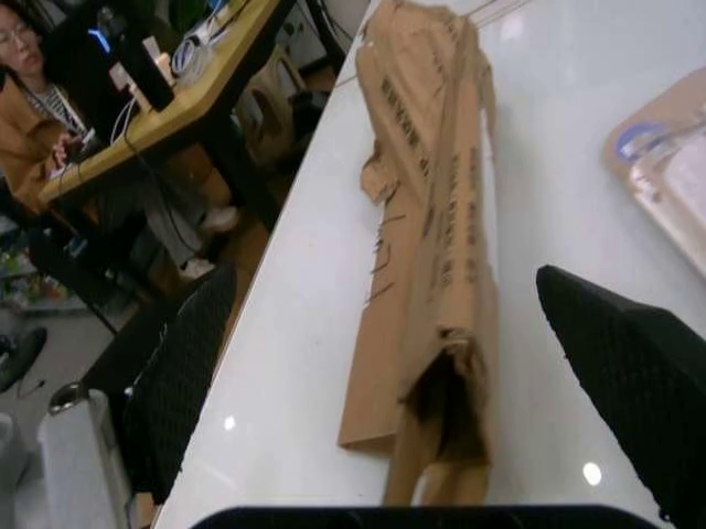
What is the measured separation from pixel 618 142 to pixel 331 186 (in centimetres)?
20.9

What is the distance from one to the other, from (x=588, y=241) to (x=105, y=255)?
1831mm

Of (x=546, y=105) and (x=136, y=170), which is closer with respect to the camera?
(x=546, y=105)

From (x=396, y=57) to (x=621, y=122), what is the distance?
132 millimetres

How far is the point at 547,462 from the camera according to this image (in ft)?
0.471

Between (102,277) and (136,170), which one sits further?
(102,277)

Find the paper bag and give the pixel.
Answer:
(424,255)

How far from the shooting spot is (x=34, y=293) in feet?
8.995

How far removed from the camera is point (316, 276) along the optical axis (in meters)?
0.272

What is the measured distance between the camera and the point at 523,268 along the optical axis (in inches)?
7.56

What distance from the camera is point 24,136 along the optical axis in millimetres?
1407

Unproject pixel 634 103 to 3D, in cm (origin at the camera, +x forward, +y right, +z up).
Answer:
(21.1, 17.0, 7.3)

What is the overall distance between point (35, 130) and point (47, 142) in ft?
0.164

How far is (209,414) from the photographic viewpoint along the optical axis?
0.824 feet

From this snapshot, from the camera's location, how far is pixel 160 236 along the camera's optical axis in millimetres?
1690

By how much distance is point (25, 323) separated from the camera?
289.6 cm

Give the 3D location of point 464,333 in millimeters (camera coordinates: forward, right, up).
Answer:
(97, 31, -13)

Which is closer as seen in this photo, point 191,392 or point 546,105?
point 191,392

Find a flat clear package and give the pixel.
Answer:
(673,165)
